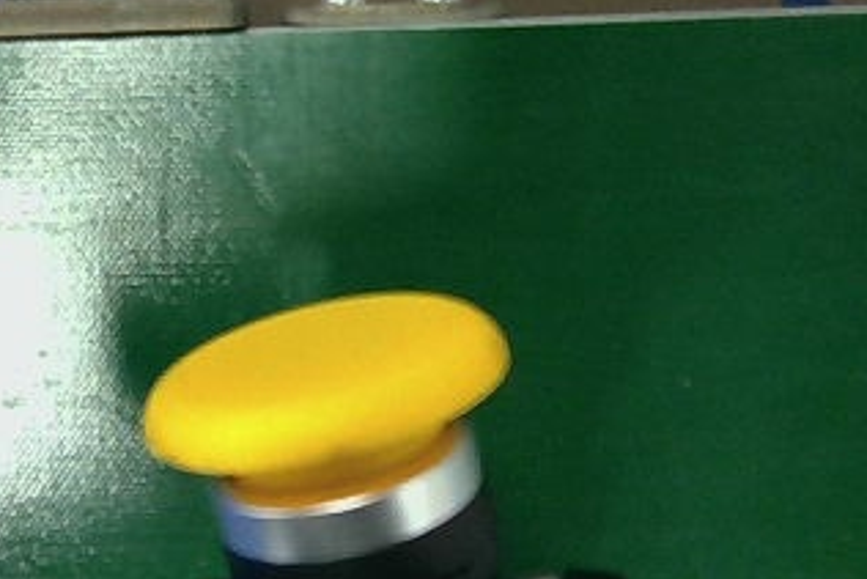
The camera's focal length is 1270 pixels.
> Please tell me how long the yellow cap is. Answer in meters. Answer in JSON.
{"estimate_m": 0.042}
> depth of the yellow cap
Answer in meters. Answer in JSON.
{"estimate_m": 0.136}
